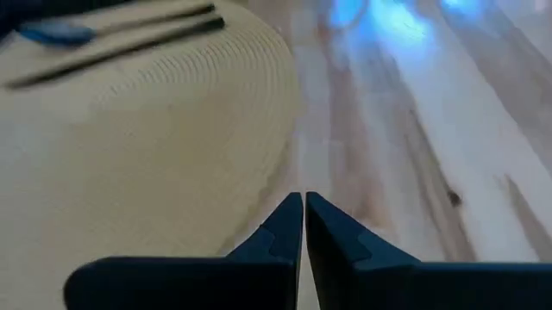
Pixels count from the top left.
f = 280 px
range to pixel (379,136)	17 centimeters
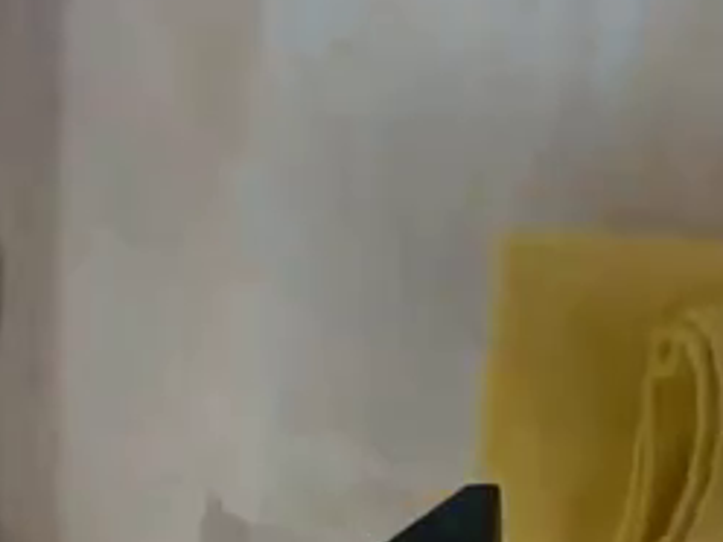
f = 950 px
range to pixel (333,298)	13 centimeters
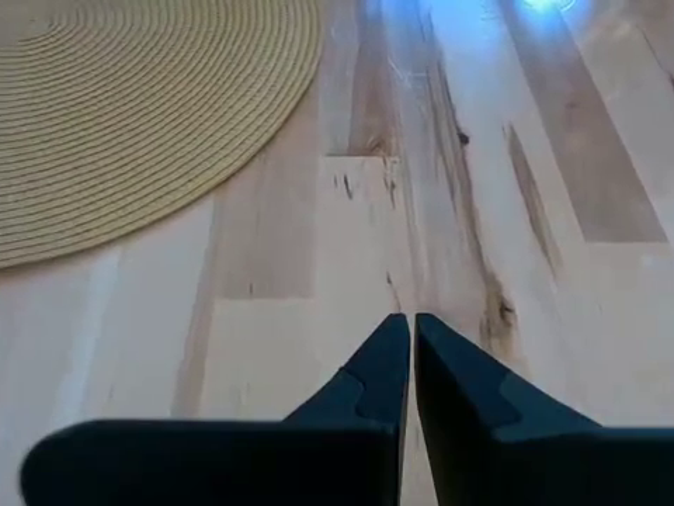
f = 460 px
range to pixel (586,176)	23 centimeters
